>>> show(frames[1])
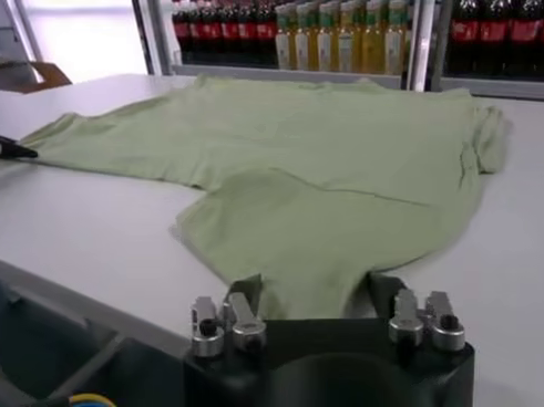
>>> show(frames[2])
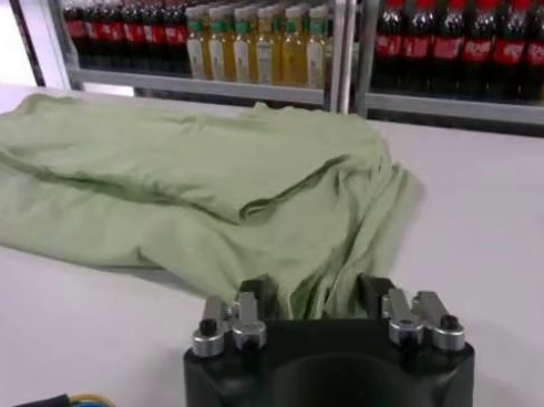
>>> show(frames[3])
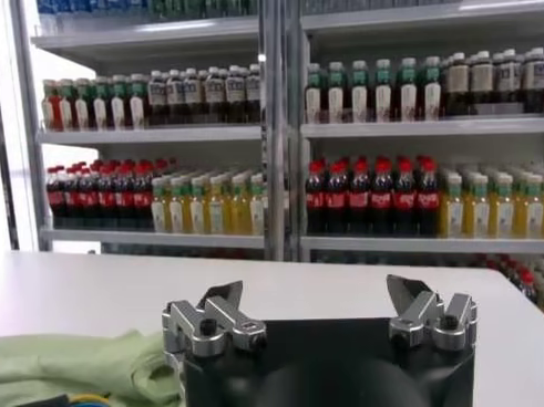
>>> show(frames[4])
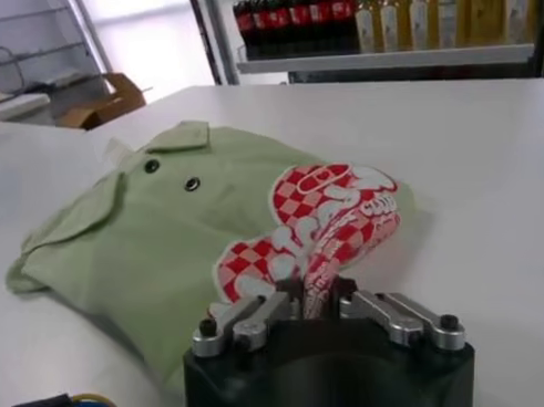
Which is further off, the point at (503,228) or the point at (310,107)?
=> The point at (310,107)
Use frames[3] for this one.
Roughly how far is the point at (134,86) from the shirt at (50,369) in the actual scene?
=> About 1.140 meters
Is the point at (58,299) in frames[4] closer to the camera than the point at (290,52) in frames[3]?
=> Yes
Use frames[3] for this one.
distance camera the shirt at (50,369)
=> About 0.386 meters
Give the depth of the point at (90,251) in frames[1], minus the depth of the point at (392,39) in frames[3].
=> -0.965 meters
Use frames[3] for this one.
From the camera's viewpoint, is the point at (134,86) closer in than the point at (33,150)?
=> Yes
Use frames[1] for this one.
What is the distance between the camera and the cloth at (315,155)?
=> About 0.410 meters
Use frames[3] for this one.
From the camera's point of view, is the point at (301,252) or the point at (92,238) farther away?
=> The point at (92,238)
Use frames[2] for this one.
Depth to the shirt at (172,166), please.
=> About 0.410 meters
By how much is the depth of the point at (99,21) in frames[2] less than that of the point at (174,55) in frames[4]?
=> 1.269 meters
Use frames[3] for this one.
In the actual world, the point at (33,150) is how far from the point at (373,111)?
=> About 1.978 meters
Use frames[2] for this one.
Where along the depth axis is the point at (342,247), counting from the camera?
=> About 0.280 meters
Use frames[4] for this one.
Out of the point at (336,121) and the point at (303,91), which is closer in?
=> The point at (336,121)
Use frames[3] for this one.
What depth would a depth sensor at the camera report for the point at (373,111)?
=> About 1.145 meters
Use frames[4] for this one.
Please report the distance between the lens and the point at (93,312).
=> About 0.255 meters
